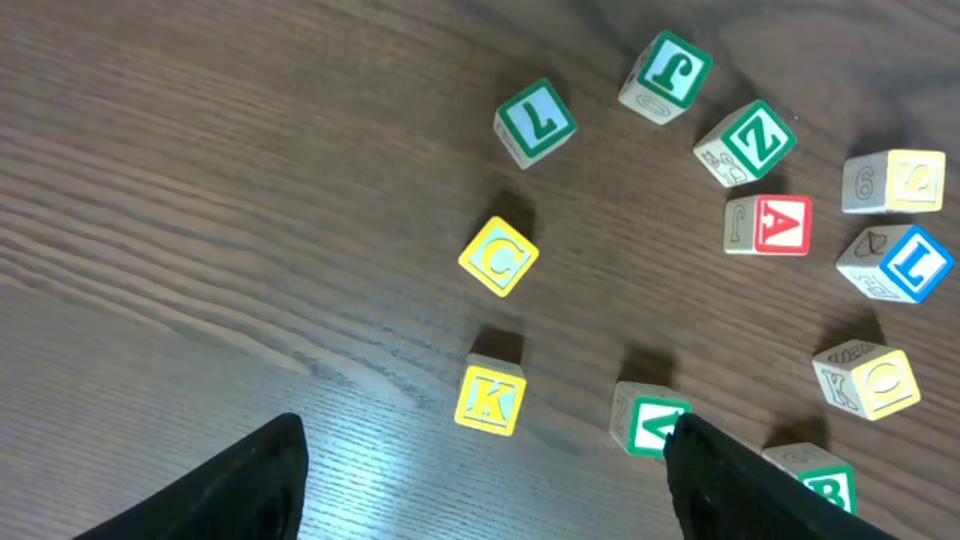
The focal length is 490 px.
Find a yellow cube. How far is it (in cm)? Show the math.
Location: (498, 257)
Edges: (480, 279), (518, 233)
Apparent size = sqrt((518 - 480)^2 + (279 - 233)^2) = 60 px
Actual size ≈ 2.9 cm
Distance = focal length * actual size / apparent size = 490 * 2.9 / 60 = 23.7 cm
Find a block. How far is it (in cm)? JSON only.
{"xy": [894, 261], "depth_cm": 24.7}
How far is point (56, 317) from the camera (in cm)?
26.2
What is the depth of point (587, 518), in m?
0.276
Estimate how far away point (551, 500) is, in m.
0.275
